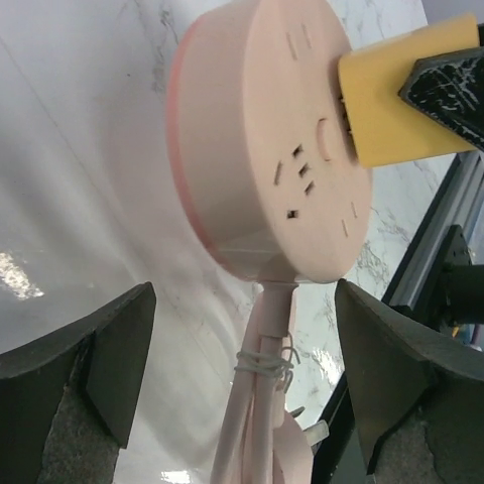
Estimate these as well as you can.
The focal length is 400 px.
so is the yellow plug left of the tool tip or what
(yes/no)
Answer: No
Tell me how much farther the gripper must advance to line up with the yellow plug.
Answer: 0.035 m
